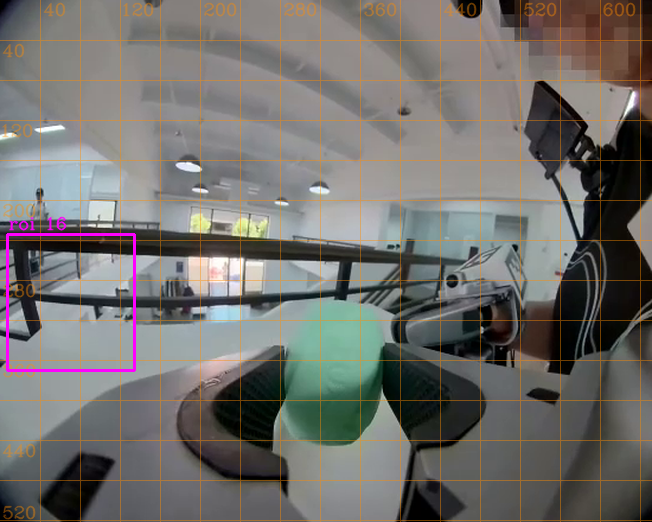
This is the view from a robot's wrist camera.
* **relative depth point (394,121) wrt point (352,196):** -2.09 m
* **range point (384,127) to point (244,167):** 4.34 m
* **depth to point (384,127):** 3.13 m
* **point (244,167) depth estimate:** 5.13 m
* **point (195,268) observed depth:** 5.89 m
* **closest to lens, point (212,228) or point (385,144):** Point (385,144)
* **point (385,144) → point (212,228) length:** 6.19 m
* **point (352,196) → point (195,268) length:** 6.16 m
